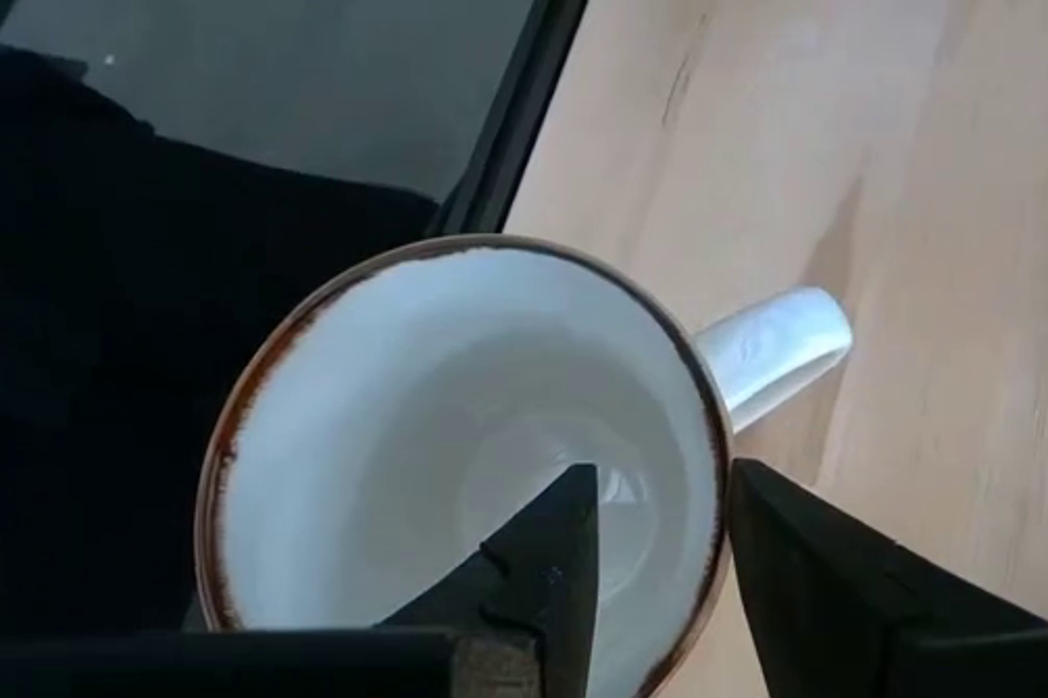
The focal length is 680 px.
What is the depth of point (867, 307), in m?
0.233
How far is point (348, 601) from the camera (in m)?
0.130
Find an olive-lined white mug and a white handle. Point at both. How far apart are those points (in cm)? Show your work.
Olive-lined white mug: pixel (482, 363), depth: about 13.6 cm
White handle: pixel (782, 340), depth: about 13.6 cm
Gap in the image plane: about 6.1 cm
Depth gap = 13.6 - 13.6 = 0.0 cm
Straight-line distance = sqrt(gap in the image plane^2 + depth gap^2) = sqrt(6.1^2 + 0.0^2) = 6.1 cm
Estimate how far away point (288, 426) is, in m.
0.123
